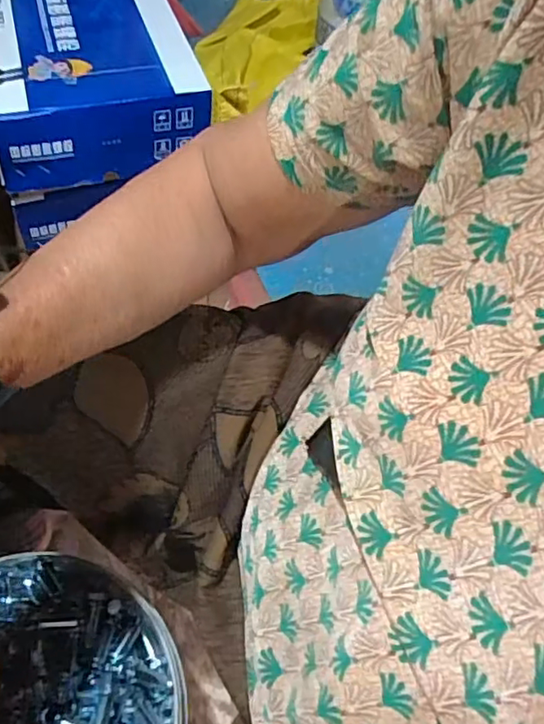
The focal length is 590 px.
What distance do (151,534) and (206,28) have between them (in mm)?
1677

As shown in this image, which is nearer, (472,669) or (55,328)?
(472,669)

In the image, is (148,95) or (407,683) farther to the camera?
(148,95)

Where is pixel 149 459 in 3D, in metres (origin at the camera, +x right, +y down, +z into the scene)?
(-0.093, 0.071, 0.431)

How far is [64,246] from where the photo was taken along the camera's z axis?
12.73 inches

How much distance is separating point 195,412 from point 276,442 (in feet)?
0.205

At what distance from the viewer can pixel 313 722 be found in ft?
1.007

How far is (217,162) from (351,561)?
9.11 inches

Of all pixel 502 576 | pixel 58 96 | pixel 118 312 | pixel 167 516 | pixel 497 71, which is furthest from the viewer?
pixel 58 96

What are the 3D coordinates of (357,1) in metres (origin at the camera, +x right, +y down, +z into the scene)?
(0.180, -0.808, 1.332)

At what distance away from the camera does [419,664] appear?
0.269 meters

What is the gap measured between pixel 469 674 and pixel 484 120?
0.212 metres

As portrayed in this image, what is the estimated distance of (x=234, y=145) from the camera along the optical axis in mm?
337

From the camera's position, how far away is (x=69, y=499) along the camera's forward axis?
1.416 ft

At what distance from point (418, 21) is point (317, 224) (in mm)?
129

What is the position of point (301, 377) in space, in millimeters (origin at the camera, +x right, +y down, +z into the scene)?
(18, 10, 431)

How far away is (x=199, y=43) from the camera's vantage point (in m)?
1.519

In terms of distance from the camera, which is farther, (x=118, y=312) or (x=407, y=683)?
(x=118, y=312)

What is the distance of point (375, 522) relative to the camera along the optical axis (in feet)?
0.948

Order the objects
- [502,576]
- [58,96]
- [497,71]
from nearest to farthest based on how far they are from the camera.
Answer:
[497,71] → [502,576] → [58,96]

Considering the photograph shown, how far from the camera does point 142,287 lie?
0.343 meters

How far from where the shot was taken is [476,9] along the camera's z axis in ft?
0.748

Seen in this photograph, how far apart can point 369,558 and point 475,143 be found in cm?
18.3
